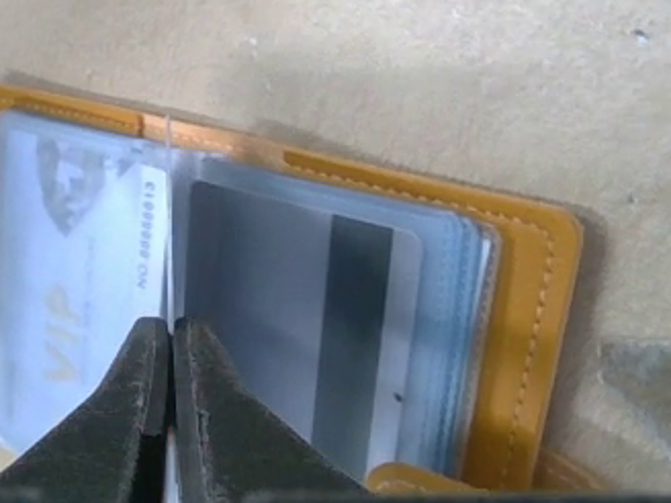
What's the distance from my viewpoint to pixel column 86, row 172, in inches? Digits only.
7.9

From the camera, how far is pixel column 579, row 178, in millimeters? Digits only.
151

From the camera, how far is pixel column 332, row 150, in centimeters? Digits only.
17.6

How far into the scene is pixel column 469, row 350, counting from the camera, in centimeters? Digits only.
15.9

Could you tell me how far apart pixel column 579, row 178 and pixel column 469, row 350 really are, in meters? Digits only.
0.034

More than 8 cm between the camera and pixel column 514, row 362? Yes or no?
Yes

